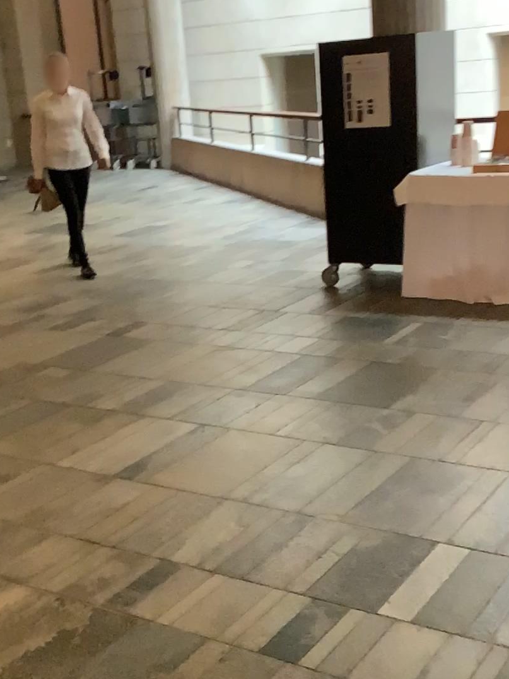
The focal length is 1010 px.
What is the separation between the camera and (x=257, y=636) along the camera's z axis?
2.65 meters

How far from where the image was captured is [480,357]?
4.89m

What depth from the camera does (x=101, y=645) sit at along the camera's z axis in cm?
265

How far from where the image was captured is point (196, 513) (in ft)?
11.2

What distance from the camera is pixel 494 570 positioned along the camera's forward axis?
2.90 meters

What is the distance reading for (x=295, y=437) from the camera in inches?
159

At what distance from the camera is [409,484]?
11.5ft

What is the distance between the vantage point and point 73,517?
3448 millimetres
